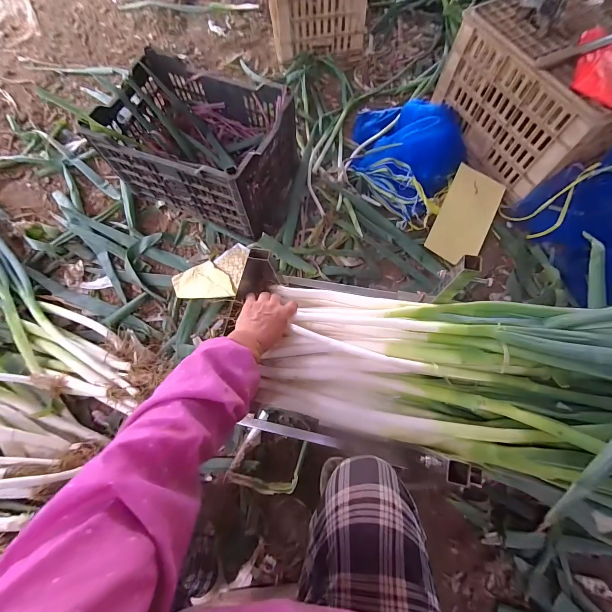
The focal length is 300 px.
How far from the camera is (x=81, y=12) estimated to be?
1353mm

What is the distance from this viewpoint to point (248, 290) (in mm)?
580

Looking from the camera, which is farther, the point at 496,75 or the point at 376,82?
the point at 376,82

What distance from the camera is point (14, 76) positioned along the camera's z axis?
1.208m

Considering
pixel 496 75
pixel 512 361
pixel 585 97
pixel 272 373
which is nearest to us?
pixel 512 361

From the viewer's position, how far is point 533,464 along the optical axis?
42.0 cm

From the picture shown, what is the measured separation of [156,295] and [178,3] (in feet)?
4.585

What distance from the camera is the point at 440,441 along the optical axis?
0.457 m

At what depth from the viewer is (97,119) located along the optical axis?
0.786m

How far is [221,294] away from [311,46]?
1005mm

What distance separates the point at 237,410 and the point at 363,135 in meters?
1.040

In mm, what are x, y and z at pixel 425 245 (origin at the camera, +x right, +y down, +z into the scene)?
(351, -178, 870)

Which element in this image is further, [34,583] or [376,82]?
[376,82]

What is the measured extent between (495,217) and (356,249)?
44.2cm

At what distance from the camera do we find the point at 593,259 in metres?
0.565

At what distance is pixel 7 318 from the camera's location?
78.8 cm

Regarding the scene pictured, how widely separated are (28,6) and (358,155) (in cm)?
171.6

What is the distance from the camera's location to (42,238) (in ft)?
3.002

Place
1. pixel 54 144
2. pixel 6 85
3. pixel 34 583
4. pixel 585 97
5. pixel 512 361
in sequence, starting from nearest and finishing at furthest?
pixel 34 583
pixel 512 361
pixel 585 97
pixel 54 144
pixel 6 85

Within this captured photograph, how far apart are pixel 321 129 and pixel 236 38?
0.626 metres

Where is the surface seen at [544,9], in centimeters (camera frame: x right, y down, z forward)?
(59.0, -73.2, 72.0)

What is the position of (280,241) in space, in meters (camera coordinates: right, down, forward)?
(-0.073, -0.189, 0.881)

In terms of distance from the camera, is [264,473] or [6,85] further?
[6,85]
